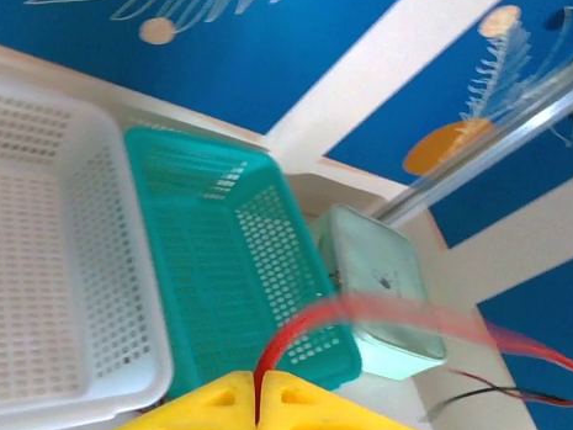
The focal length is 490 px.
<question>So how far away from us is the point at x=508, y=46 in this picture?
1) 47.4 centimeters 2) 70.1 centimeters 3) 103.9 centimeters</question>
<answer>2</answer>
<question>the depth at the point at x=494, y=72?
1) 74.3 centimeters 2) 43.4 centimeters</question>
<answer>1</answer>
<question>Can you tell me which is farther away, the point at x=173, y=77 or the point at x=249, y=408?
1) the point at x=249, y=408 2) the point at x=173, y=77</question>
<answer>2</answer>
